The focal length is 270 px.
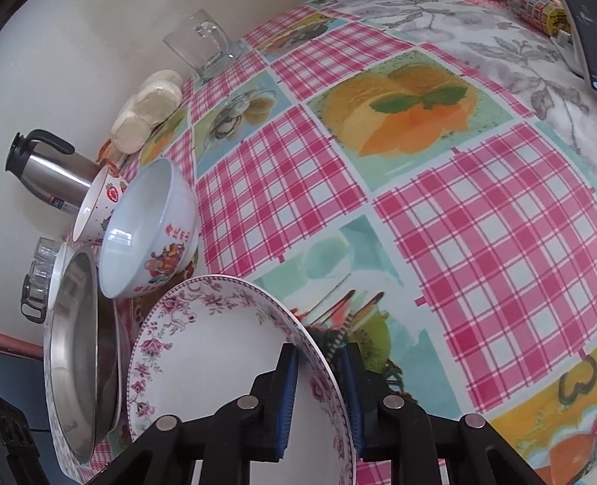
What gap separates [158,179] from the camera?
201mm

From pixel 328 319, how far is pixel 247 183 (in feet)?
0.408

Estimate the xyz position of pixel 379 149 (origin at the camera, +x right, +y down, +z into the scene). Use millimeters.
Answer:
(49, -59, 156)

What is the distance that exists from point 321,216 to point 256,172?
76mm

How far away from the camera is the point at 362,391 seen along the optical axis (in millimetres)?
76

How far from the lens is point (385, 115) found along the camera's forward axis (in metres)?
0.164

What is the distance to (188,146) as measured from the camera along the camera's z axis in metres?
0.289

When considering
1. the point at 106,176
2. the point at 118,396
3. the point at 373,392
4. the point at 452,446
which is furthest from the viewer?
the point at 106,176

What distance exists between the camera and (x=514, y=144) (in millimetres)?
114

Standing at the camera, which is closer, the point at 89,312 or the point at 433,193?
the point at 433,193

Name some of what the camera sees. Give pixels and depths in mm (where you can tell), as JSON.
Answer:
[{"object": "glass mug", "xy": [201, 45]}, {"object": "pink checked tablecloth", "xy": [444, 233], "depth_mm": 119}, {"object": "strawberry-print bowl", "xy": [100, 200], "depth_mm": 257}, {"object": "steel thermos", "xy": [49, 169]}]

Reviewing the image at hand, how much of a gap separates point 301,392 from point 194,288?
3.25 inches

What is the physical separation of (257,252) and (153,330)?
9.3 cm

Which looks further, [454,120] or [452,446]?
[454,120]

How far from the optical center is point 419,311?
111mm

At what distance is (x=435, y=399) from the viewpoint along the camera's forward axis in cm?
9.2

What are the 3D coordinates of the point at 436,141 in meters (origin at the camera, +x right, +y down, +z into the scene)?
(0.080, -0.064, 0.139)

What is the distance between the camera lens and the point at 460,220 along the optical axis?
11.7 centimetres
